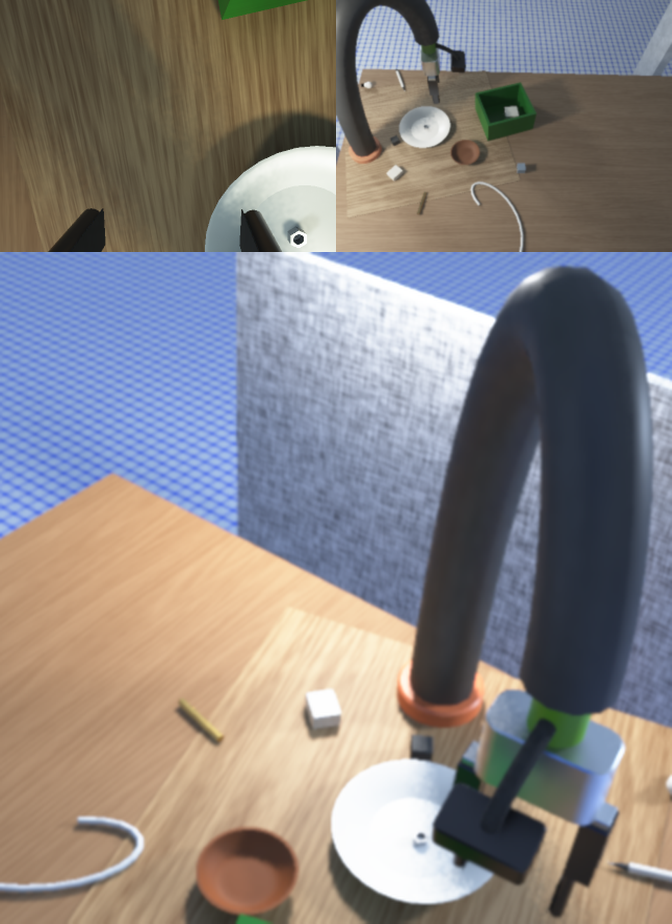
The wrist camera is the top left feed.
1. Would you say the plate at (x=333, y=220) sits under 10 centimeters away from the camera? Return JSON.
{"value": false}
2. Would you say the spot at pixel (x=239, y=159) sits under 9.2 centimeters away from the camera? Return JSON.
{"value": false}
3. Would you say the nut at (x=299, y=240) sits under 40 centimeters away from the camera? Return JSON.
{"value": true}
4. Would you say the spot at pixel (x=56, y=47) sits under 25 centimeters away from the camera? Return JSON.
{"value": true}
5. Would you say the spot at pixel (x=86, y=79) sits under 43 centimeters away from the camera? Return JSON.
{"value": true}
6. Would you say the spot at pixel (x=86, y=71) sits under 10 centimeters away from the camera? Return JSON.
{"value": false}
